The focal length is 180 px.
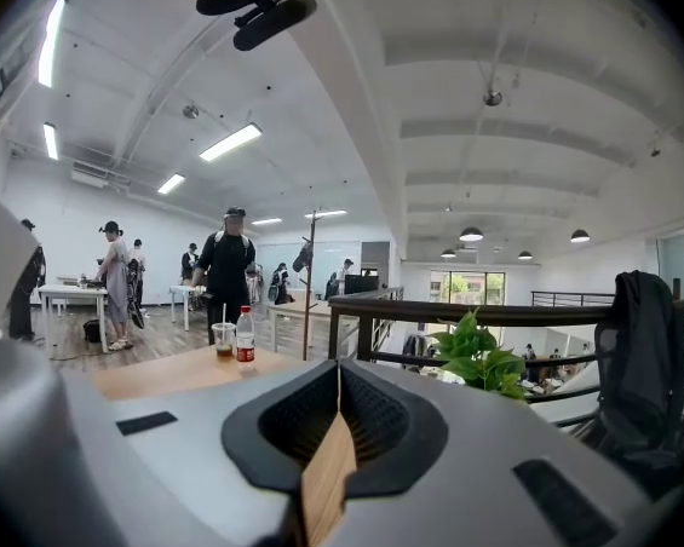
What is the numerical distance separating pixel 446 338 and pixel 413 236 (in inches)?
304.08

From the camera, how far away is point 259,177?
169.75 inches

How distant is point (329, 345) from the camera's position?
2.700 feet

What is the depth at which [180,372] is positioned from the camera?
454mm

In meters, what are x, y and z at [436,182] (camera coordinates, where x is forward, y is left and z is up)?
(3.956, -2.335, 2.243)

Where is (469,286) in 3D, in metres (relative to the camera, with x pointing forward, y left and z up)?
(6.672, -5.214, -0.531)

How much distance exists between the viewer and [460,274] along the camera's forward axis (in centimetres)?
677.9

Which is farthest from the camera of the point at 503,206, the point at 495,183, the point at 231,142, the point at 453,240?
the point at 453,240

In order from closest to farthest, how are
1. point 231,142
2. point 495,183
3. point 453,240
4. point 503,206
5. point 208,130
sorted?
point 231,142 < point 208,130 < point 495,183 < point 503,206 < point 453,240

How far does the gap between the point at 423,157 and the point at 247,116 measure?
3.482m

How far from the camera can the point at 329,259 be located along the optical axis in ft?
19.590

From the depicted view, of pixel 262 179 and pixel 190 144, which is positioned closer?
pixel 190 144

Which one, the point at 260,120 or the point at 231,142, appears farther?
the point at 260,120

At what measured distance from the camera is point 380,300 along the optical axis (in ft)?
2.497

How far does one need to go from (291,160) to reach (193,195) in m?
3.616

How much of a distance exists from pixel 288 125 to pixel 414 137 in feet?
7.402

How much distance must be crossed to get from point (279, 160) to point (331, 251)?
3168mm

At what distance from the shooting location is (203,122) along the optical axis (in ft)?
7.243

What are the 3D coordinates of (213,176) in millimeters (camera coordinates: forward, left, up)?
(3989, 3479, 2653)

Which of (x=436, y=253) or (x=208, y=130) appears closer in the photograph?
(x=208, y=130)

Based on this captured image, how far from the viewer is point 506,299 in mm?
6053

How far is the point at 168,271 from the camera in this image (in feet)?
13.462

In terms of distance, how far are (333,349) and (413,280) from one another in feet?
23.772
